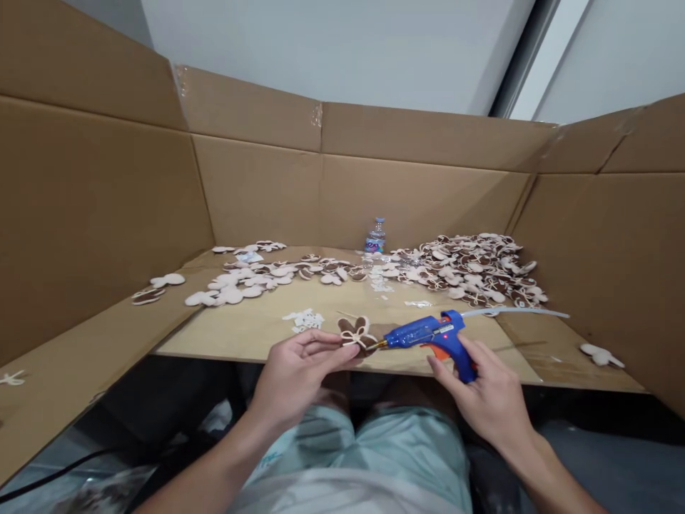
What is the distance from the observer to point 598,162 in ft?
1.515

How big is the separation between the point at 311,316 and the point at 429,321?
295mm

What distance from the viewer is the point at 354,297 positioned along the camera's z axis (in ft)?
1.880

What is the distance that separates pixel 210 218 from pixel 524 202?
1044mm

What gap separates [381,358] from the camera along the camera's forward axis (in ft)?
1.268

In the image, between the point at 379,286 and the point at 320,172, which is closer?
the point at 379,286

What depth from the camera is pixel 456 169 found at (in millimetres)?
729

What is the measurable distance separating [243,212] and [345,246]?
0.390 metres

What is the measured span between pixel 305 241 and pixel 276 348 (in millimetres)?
683

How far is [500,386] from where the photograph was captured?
20.8 cm

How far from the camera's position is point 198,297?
50.5 cm

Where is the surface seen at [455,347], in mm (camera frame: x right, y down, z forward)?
(133, 140, 251)

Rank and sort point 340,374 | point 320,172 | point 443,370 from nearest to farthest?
point 443,370
point 340,374
point 320,172

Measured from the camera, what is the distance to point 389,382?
0.575 metres

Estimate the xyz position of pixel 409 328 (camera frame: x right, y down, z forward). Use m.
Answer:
(0.079, 0.111, 0.257)

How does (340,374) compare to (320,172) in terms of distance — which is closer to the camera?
(340,374)

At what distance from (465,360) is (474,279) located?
45.1 centimetres

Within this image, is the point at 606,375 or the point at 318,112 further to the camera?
the point at 318,112

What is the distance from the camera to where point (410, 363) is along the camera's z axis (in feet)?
1.245

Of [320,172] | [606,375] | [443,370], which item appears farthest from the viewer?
[320,172]

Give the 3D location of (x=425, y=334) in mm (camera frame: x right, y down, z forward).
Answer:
(97, 119, 252)

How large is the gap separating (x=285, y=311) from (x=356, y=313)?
155 mm

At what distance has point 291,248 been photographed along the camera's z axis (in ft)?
2.841
